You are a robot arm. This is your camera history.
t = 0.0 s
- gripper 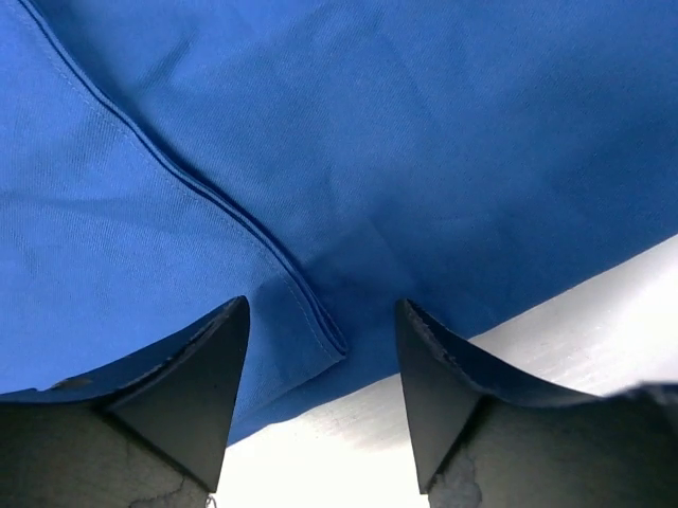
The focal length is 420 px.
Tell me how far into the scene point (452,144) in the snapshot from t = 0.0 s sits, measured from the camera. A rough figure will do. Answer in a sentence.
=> The camera is 13 centimeters from point (452,144) in the snapshot from t = 0.0 s.
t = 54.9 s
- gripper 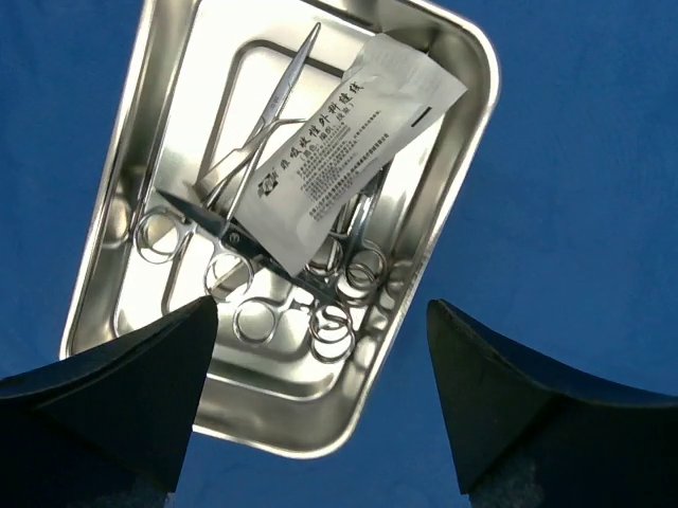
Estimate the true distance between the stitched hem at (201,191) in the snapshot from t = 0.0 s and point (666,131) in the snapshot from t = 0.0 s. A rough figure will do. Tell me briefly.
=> About 15 centimeters.
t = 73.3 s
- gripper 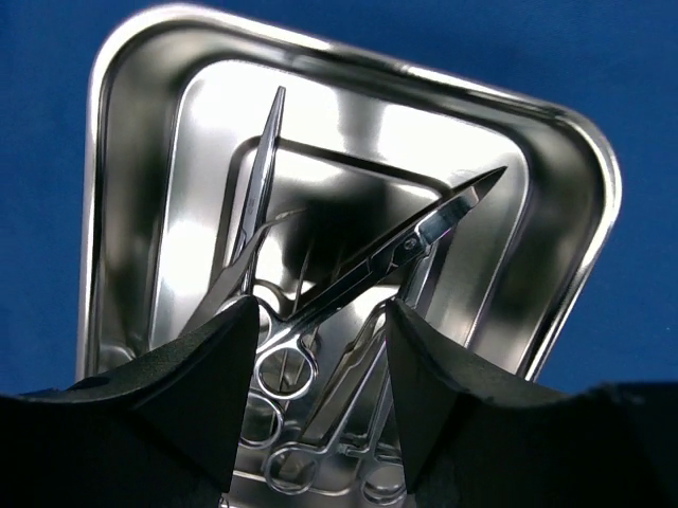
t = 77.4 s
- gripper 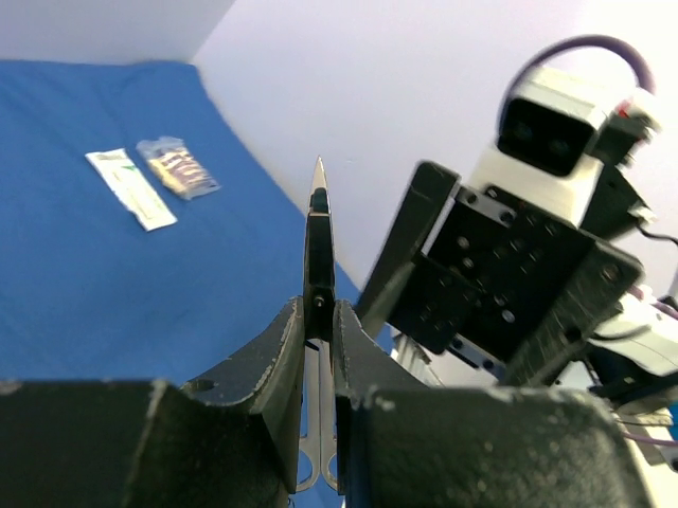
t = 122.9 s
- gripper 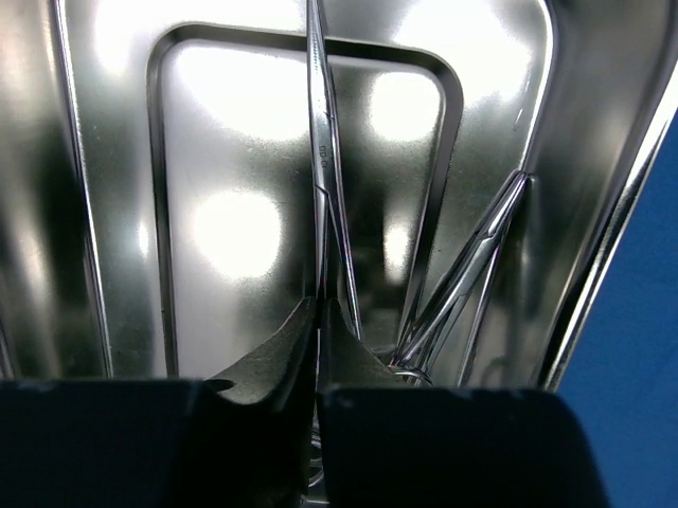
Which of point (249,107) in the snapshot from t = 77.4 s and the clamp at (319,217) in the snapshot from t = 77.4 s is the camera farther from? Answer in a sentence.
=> Point (249,107) in the snapshot from t = 77.4 s is farther.
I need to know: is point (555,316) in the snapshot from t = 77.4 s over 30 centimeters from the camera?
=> No
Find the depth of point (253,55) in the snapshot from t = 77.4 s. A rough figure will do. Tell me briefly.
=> Around 81 centimeters.
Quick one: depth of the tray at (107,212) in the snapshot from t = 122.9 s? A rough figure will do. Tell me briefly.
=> 14 centimeters from the camera.
